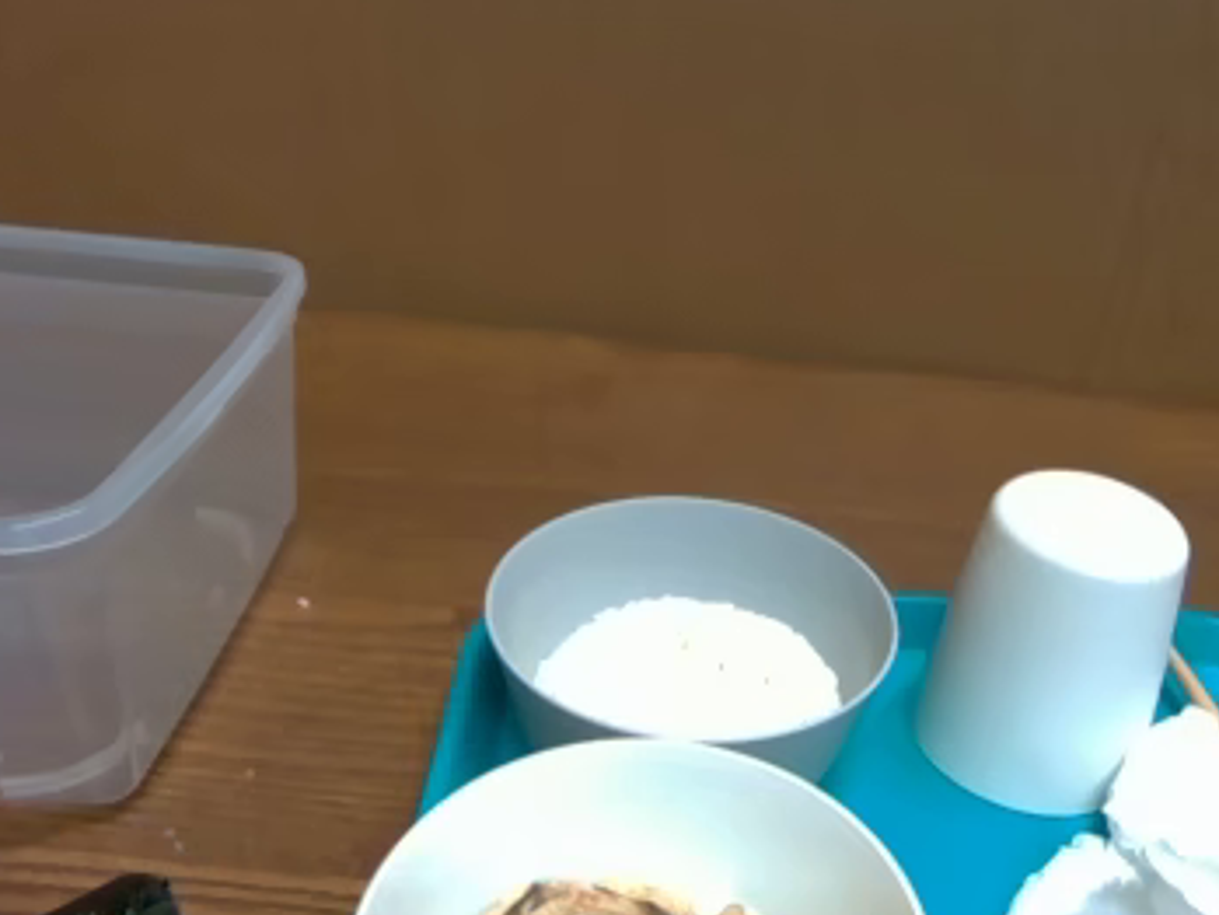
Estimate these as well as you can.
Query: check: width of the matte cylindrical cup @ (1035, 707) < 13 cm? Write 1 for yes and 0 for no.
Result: 1
